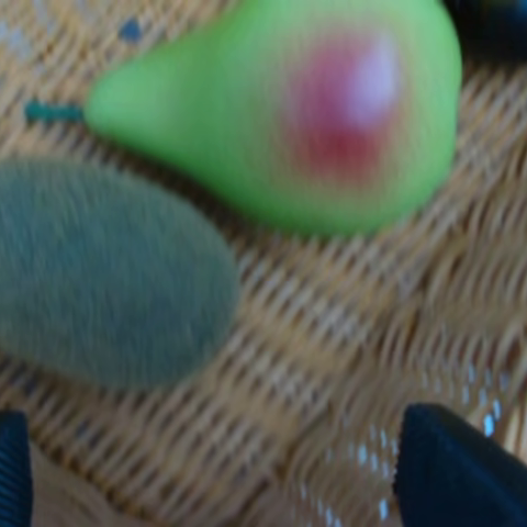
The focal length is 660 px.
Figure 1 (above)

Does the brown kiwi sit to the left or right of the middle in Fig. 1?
left
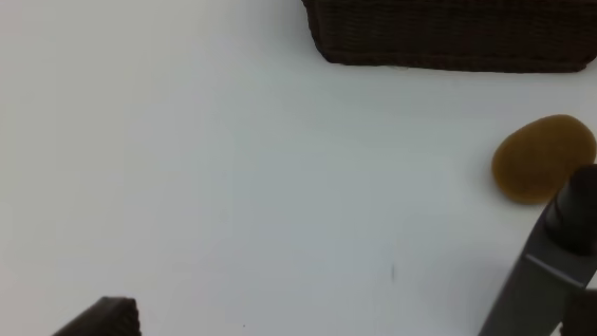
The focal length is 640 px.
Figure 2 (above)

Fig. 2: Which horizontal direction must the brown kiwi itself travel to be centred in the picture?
left
